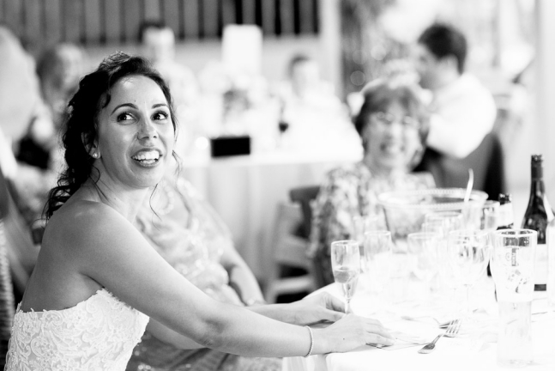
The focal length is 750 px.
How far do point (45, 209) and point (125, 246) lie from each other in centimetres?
37

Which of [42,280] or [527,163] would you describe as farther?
[527,163]

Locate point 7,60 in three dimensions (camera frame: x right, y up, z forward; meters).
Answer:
(-0.28, 0.13, 0.78)

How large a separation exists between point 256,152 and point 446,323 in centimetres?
342

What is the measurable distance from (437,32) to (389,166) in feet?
6.41

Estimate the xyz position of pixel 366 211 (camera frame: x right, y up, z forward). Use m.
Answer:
(0.32, -0.09, 2.68)

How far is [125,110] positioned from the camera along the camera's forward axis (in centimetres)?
158

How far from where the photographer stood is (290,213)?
12.9 feet

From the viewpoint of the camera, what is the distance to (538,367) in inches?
50.4

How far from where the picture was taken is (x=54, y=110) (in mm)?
4873

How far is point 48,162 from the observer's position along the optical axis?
15.3 feet

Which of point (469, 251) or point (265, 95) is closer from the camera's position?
point (469, 251)

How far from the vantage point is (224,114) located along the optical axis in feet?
16.6

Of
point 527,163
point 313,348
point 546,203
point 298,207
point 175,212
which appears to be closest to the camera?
point 313,348

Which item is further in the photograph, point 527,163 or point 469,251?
point 527,163

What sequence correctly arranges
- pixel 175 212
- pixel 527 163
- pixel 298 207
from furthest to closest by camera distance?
pixel 527 163, pixel 298 207, pixel 175 212

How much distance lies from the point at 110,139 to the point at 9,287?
0.75 meters

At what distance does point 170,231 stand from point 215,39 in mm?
6968

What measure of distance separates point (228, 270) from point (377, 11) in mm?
6810

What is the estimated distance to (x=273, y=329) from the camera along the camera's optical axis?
4.81ft

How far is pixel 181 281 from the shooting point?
1.46 metres

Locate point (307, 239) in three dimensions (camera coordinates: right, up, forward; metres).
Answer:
(0.13, -0.24, 3.34)

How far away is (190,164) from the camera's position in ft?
14.0
